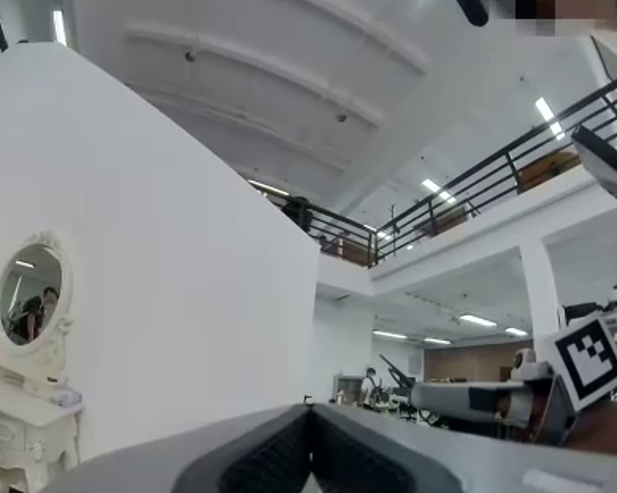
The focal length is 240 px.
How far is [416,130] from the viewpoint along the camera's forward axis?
4.146 metres

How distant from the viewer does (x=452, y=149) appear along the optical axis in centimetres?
500.3

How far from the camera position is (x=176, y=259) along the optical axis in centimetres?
131.2

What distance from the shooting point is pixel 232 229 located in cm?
153.9

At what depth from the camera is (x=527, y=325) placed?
184.39 inches

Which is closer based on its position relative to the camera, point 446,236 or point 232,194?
point 232,194

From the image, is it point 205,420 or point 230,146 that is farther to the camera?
point 230,146

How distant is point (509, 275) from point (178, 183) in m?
4.234

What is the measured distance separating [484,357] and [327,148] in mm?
7187

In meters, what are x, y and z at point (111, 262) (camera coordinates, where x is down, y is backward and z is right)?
(0.048, -1.142, -1.110)

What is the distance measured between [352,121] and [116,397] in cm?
573.7

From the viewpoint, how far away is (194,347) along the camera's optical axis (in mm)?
1153

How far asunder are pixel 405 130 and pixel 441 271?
3079 millimetres

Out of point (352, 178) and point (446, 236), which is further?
point (352, 178)

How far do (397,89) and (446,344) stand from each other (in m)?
7.063

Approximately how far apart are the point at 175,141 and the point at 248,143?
4.395 meters

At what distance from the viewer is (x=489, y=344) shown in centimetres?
555.6

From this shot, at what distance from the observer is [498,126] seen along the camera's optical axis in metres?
4.072

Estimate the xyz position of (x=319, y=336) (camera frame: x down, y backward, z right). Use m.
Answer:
(1.669, -4.208, 0.206)

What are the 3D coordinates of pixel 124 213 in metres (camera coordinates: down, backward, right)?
(-0.242, -1.279, -1.114)

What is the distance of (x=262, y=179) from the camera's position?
662.6cm

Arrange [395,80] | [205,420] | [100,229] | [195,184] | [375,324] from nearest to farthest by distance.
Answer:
[205,420]
[100,229]
[195,184]
[395,80]
[375,324]

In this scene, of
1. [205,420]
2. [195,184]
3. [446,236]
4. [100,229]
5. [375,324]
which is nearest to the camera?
[205,420]
